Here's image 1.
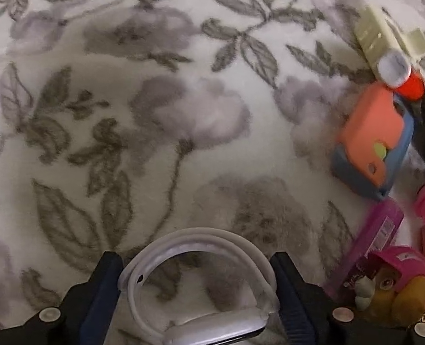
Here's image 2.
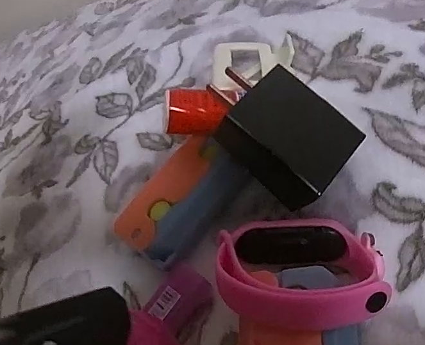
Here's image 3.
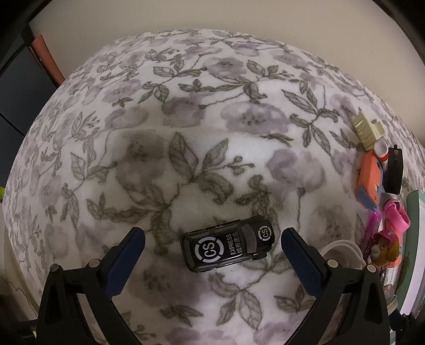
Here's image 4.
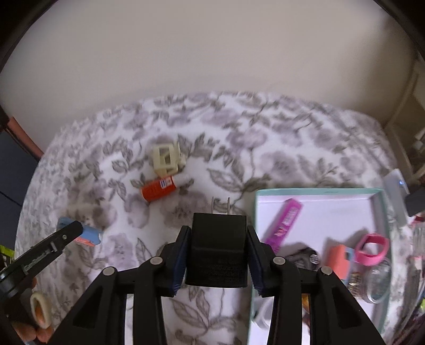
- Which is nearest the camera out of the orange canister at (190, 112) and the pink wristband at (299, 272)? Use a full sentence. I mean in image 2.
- Comparing the orange canister at (190, 112) with the pink wristband at (299, 272), the nearer to the camera is the pink wristband.
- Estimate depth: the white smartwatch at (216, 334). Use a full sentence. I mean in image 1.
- The camera sees the white smartwatch at (216, 334) at a depth of 3.4 inches.
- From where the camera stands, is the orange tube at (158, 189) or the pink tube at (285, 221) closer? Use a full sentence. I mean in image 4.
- Comparing how far the orange tube at (158, 189) and the pink tube at (285, 221) are from the camera, the nearer is the pink tube.
